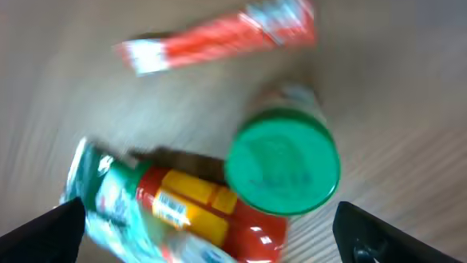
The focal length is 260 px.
Q: Operator question: is the cylindrical container at pixel (x=283, y=165) on the right of the gripper? True or false?
A: true
Q: How far ahead along the tool axis is the cylindrical container at pixel (x=283, y=165) from the TCP?
A: It's 37 mm.
